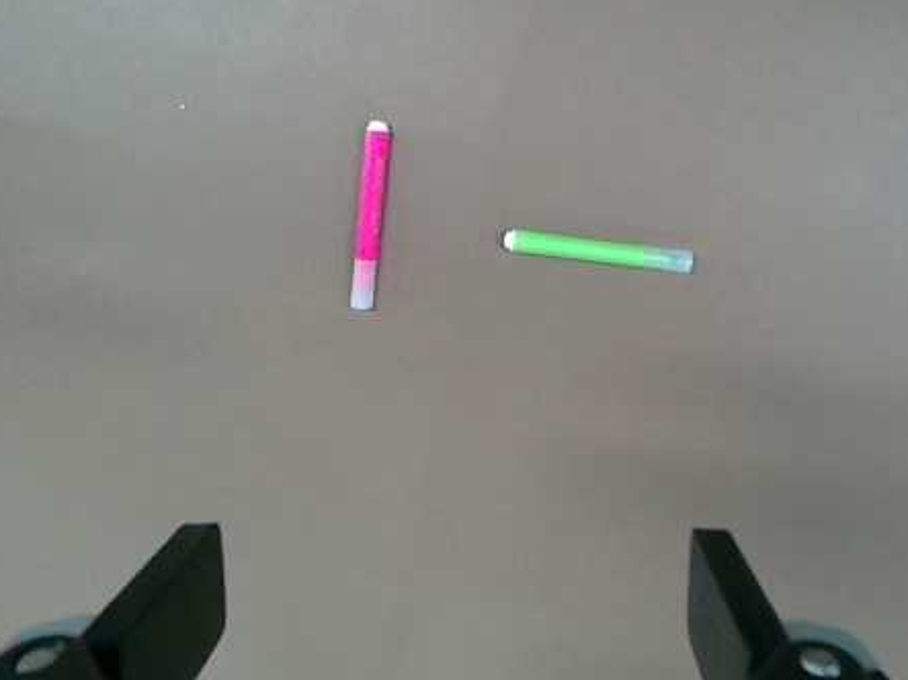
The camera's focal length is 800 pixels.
In the wrist camera, up or down from the end effector centerline, how far is the magenta pen near (372, 216)? Answer in a sentence.
=> The gripper's vertical error to the magenta pen near (372, 216), expressed in its own frame, is 1.8 in up.
how far left right up down to get on the green pen near (597, 252)
Answer in a sentence.
=> Aligning the claw with the green pen near (597, 252) in the gripper's own frame takes 2.8 in to the right and 0.7 in up.
depth of the green pen near (597, 252)
Answer in a sentence.
=> The distance from the camera to the green pen near (597, 252) is 22.2 in.
Does the magenta pen near (372, 216) appear on the right-hand side relative to the gripper? (Y/N)
=> N
How far must the end effector move forward until its tips are level with the magenta pen near (372, 216)? Answer in a sentence.
=> The forward offset of the magenta pen near (372, 216) from the gripper's fingertips along the gripper's axis is 15.9 in.
